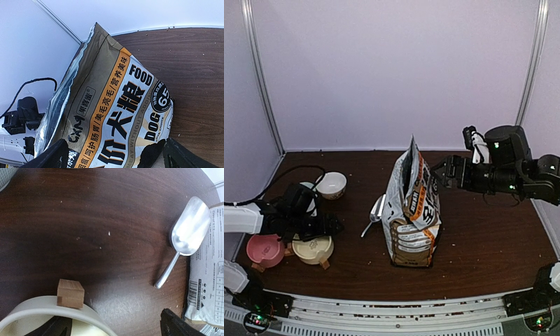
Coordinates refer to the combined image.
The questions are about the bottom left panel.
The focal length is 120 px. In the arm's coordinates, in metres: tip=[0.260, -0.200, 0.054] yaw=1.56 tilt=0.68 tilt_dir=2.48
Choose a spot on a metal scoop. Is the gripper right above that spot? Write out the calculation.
Metal scoop: at (187, 231)
Where the gripper would land: (99, 302)
Offset right in the picture ≈ 0.135 m
Offset up in the picture ≈ 0.101 m
Picture right, in the arm's axes = (cos(yaw), sin(yaw)) = (cos(1.56), sin(1.56)) = (0.011, 1.000)
Picture up, in the arm's axes = (-sin(yaw), cos(yaw)) = (-1.000, 0.011)
Move = offset right * picture right + offset up * picture up = 0.135 * (0.011, 1.000) + 0.101 * (-1.000, 0.011) = (-0.100, 0.136) m
Target = tip + move = (0.260, -0.200) + (-0.100, 0.136) = (0.160, -0.064) m
Length of the move = sqrt((-0.100)^2 + 0.136^2) = 0.169 m
Lined up (within 0.02 m)? 0.169 >= 0.02, so no
